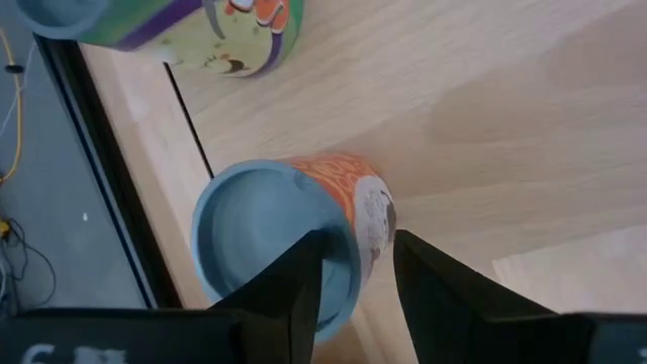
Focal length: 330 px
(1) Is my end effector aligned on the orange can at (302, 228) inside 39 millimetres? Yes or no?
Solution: Yes
